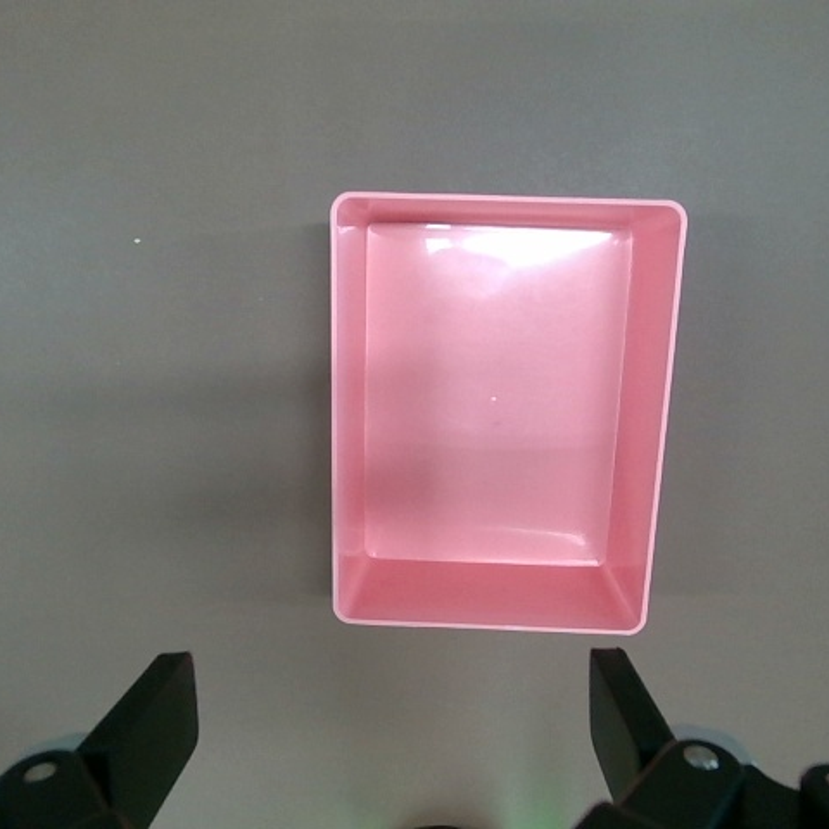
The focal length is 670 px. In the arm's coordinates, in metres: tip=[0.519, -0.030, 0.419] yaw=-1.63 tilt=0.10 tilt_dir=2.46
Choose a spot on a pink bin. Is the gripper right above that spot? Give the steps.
Pink bin: at (494, 415)
Going straight down, the gripper lands at: (449, 389)
Gap right in the picture ≈ 0.038 m
Gap up in the picture ≈ -0.023 m
Picture right, in the arm's axes = (cos(yaw), sin(yaw)) = (cos(-1.63), sin(-1.63)) = (-0.059, -0.998)
Picture up, in the arm's axes = (-sin(yaw), cos(yaw)) = (0.998, -0.059)
Move = gap right * picture right + gap up * picture up = 0.038 * (-0.059, -0.998) + (-0.023) * (0.998, -0.059) = (-0.025, -0.037) m
Target = tip + move = (0.519, -0.030) + (-0.025, -0.037) = (0.494, -0.067) m
Distance to move = sqrt((-0.025)^2 + (-0.037)^2) = 0.045 m
Lined up (within 0.02 m)? 0.045 >= 0.02, so no
